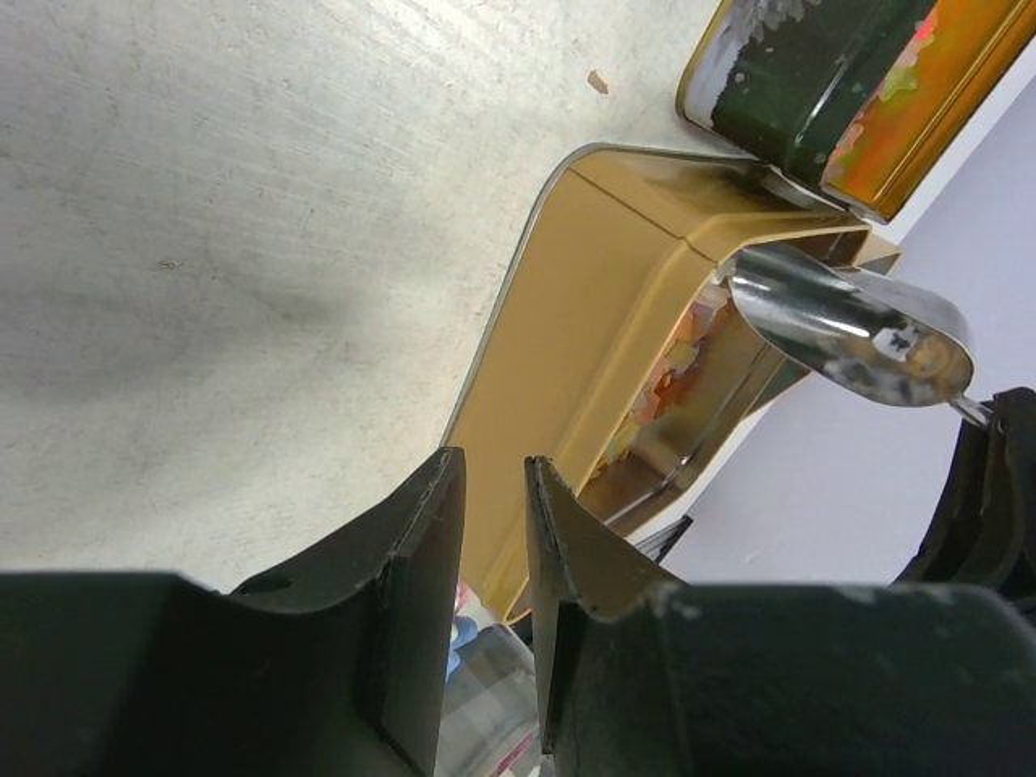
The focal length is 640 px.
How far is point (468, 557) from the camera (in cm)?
24.9
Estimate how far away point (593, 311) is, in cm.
19.0
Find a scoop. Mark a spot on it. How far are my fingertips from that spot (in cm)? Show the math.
Where the fingertips would meet: pixel (493, 469), depth ≈ 14.9 cm
Scoop: pixel (850, 326), depth ≈ 21.3 cm
Ahead = object depth - fingertip depth = 21.3 - 14.9 = 6.4 cm
Right of the fingertips ≈ 11.8 cm
Down from the fingertips ≈ -4.0 cm
Distance = √(ahead² + right² + down²) = √(6.4² + 11.8² + (-4.0)²) = 14.0 cm
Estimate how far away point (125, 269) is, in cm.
11.6
